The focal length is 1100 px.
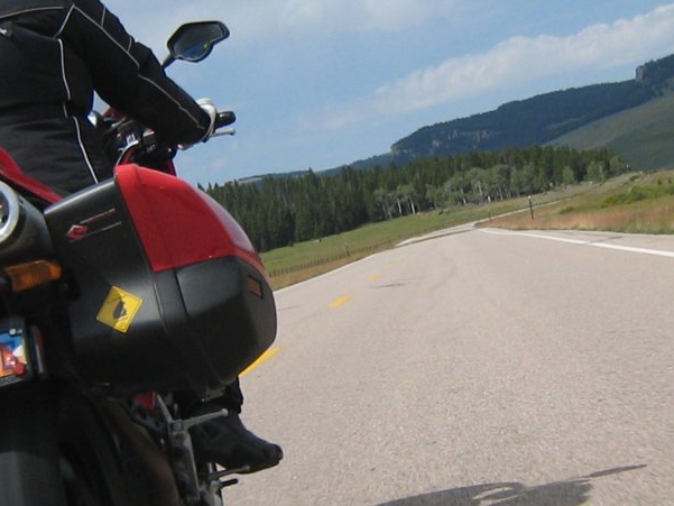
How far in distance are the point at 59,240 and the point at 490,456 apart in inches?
109

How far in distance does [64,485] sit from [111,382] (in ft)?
1.03

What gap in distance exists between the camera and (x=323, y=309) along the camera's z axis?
57.7 ft

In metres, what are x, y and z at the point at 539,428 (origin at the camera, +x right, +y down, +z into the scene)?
(1.01, 0.87, 5.44)

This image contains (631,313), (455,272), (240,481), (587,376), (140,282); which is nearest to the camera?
(140,282)

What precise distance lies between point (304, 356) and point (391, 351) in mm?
1243

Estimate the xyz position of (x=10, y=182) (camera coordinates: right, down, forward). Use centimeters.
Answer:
(-84, -18, 289)

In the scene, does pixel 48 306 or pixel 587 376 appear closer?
pixel 48 306

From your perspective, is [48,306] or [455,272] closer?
[48,306]

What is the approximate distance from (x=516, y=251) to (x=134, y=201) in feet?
78.7

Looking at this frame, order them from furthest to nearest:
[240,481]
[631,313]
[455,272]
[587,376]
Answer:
[455,272], [631,313], [587,376], [240,481]

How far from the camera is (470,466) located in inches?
192

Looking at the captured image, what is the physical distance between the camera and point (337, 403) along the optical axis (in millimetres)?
7388

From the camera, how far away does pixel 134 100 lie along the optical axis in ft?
11.6

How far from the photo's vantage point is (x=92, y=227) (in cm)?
285

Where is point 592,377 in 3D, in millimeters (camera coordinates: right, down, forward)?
(1557, 758, 6629)

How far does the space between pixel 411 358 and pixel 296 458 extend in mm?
3566

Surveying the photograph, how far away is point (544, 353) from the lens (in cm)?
803

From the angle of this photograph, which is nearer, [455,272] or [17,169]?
[17,169]

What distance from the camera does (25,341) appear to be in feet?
8.64

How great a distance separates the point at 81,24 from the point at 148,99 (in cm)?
38

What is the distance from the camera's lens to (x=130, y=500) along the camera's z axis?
3086mm

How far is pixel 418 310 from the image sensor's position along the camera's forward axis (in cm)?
1406
